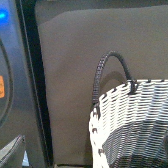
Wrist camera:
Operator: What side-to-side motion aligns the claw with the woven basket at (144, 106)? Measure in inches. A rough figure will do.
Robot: right by 6 inches
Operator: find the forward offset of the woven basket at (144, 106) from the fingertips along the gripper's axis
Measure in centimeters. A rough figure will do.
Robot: ~28 centimeters
